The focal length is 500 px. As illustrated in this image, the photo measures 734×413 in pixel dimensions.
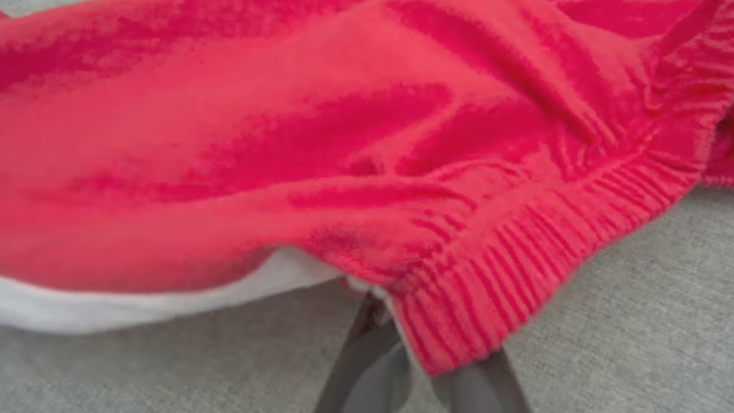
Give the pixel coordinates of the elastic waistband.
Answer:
(523, 262)

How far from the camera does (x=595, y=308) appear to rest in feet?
0.42

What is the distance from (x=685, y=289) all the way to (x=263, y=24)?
14.8cm

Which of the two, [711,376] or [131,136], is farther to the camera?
[131,136]

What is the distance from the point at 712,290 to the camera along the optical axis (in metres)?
0.13

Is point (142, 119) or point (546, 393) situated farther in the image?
point (142, 119)

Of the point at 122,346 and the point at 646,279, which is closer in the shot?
the point at 646,279

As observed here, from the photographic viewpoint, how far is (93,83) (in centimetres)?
17.1

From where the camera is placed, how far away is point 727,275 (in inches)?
5.02

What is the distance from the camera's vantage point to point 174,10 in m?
0.16

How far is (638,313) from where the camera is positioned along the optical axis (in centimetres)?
12.7

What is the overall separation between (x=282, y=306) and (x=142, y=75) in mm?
89

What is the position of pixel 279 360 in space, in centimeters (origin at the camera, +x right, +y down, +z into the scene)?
(-2.4, 4.3, 13.9)

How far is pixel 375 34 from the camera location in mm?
138

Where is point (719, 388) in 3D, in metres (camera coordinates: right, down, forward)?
(0.087, 0.045, 0.114)

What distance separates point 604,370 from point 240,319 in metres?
0.10

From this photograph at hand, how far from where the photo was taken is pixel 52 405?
14.8 cm

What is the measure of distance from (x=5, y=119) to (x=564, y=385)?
19.2 cm
